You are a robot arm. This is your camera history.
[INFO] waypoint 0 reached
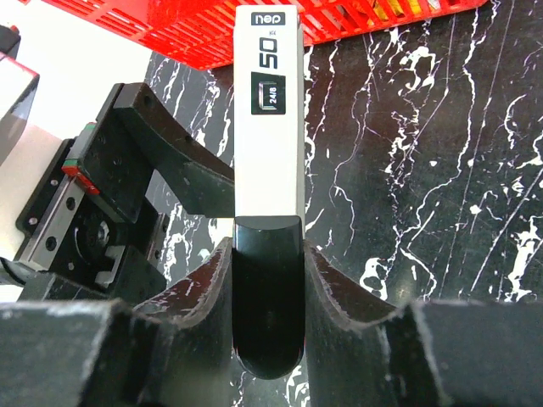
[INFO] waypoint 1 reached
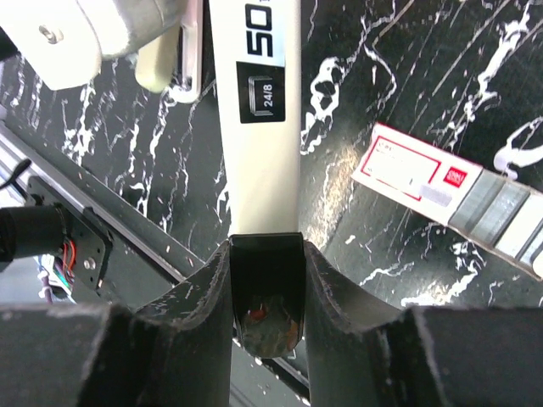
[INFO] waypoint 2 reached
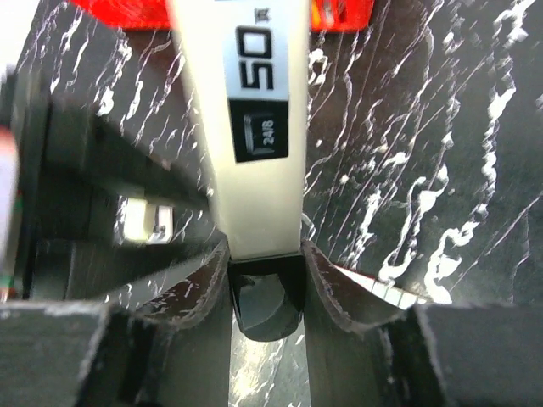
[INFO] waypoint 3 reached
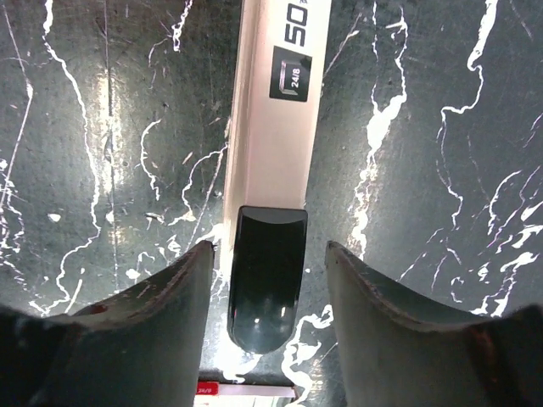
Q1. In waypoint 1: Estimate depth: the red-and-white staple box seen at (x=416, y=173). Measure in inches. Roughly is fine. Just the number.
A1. 8

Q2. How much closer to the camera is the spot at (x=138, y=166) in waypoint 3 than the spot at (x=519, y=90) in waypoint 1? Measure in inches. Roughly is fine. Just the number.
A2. 1

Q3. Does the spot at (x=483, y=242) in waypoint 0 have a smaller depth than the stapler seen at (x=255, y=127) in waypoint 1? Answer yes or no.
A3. No

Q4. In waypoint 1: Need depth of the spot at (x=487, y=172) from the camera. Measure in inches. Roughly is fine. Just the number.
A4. 7

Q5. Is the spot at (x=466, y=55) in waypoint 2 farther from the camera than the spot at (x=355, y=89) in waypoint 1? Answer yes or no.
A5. Yes

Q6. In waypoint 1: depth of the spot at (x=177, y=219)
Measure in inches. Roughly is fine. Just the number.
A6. 13

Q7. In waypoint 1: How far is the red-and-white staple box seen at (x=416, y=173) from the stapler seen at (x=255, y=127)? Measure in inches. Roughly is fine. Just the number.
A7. 5

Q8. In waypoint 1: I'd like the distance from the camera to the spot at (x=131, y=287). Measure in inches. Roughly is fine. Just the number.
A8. 14

